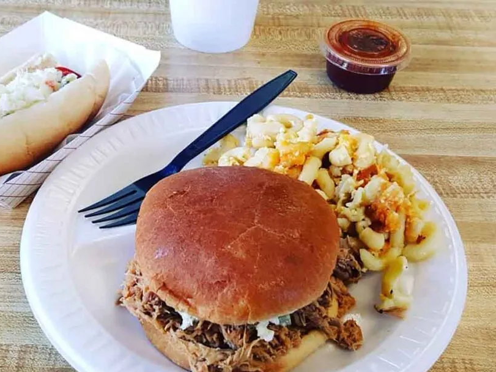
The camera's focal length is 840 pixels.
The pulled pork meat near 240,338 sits forty-one centimetres from the camera.
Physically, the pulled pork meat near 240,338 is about twelve centimetres in length.
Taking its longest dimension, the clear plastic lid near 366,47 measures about six centimetres.
